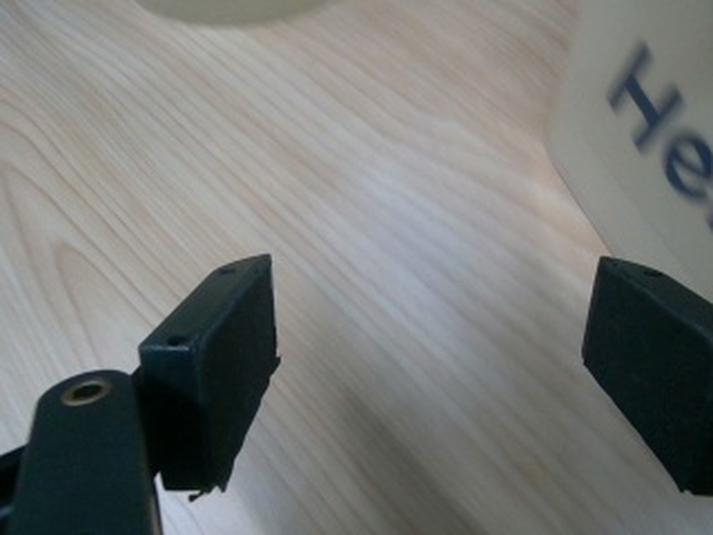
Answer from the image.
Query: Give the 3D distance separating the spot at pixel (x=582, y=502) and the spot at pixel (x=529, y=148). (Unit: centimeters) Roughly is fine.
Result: 11 cm
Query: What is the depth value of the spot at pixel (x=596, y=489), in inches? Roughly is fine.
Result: 4 in
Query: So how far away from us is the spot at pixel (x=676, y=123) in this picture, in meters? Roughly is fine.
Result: 0.10 m
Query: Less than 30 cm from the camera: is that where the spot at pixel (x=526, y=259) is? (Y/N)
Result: Y
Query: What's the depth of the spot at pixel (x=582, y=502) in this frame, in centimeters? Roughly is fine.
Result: 11 cm
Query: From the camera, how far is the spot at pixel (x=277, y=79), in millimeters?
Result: 198 mm
